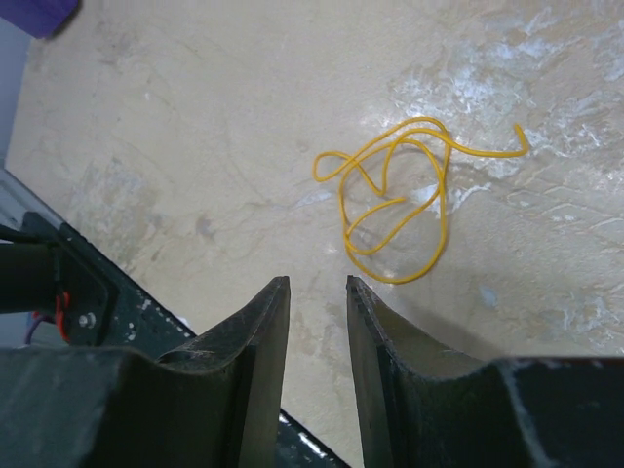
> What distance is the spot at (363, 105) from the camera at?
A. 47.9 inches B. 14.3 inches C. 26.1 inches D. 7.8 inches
D
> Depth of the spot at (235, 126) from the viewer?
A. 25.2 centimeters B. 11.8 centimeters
A
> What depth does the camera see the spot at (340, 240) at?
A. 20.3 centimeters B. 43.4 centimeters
A
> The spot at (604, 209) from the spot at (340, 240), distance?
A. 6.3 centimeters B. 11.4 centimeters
B
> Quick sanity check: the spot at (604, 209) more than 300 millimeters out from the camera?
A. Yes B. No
B
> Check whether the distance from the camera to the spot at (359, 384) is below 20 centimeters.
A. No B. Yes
B
